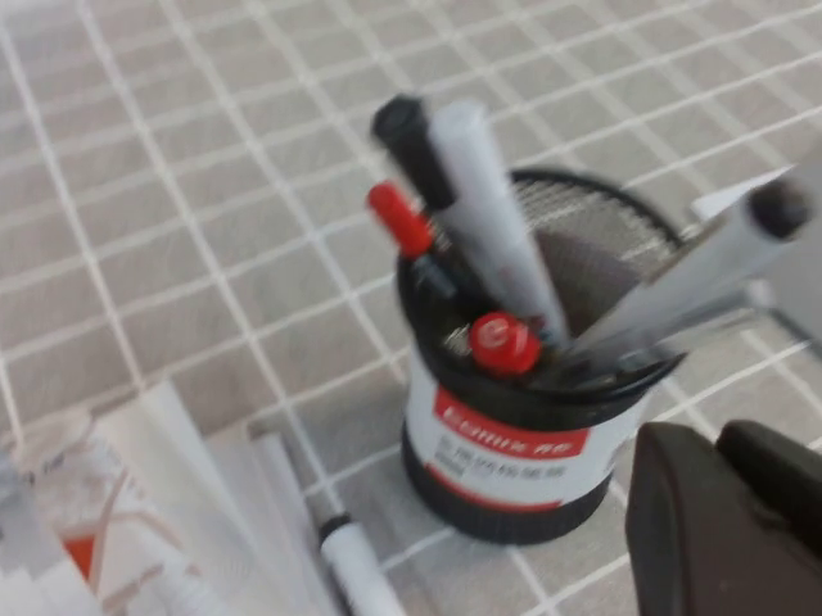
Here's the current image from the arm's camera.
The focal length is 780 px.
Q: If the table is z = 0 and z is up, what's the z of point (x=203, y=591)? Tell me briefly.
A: Point (x=203, y=591) is 3.7 cm above the table.
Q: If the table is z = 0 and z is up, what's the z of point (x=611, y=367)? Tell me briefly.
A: Relative to the table, the height of point (x=611, y=367) is 9.6 cm.
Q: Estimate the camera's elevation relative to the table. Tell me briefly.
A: The lens's height over the table is 27.0 cm.
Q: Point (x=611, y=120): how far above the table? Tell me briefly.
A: Relative to the table, the height of point (x=611, y=120) is 0.0 cm.
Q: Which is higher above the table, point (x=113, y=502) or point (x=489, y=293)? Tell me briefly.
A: The one that's higher is point (x=489, y=293).
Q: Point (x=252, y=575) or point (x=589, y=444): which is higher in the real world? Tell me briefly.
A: The one that's higher is point (x=589, y=444).
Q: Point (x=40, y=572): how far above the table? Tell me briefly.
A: Relative to the table, the height of point (x=40, y=572) is 5.2 cm.
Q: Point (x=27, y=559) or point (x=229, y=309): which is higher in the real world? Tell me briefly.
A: The one that's higher is point (x=27, y=559).
